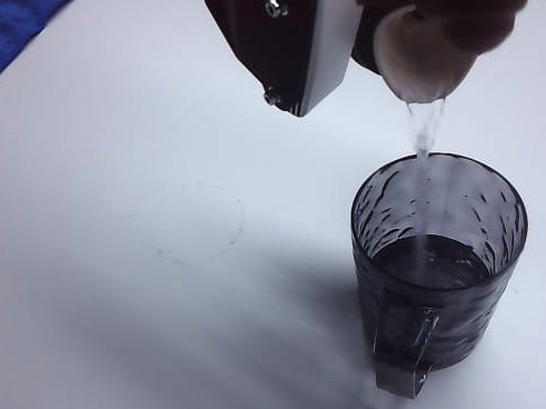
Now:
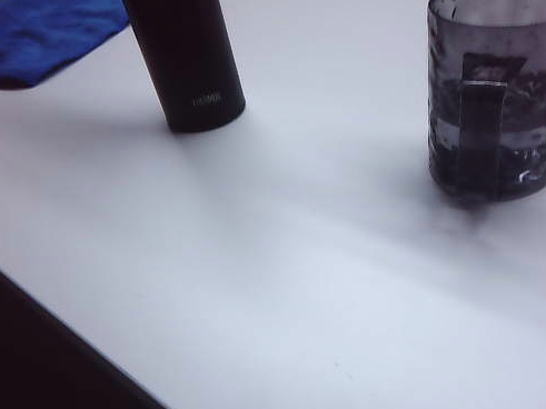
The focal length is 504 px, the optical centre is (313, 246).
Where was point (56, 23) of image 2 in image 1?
out of view
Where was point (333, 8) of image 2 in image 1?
hidden
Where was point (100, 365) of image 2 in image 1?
out of view
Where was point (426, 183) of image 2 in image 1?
[356, 336]
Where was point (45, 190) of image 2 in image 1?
out of view
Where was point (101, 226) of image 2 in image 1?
[27, 368]
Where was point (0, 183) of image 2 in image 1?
out of view
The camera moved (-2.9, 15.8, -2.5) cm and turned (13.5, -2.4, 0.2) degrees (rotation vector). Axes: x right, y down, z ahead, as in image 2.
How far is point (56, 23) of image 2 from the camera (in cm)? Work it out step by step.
Match in image 1: out of view, so can't triangulate
Estimated depth ≈ 61.5 cm
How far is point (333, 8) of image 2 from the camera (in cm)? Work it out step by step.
Match in image 1: hidden, so can't triangulate
Estimated depth ≈ 54.1 cm
